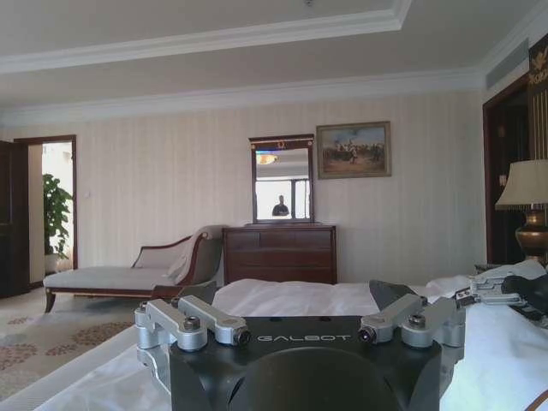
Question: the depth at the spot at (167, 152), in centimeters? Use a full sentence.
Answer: The distance from the camera to the spot at (167, 152) is 408.1 cm.

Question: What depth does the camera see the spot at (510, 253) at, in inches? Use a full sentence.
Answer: The distance between the lens and the spot at (510, 253) is 128.2 in.

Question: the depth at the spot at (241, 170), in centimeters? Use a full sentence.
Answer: The spot at (241, 170) lies at roughly 393.2 cm from the camera.

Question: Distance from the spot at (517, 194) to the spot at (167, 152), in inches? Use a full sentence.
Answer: The estimated distance from the spot at (517, 194) to the spot at (167, 152) is 138.1 in.

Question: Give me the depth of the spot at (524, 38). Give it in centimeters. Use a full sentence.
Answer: The depth of the spot at (524, 38) is 272.7 cm.

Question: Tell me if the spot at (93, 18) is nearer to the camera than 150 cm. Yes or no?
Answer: No

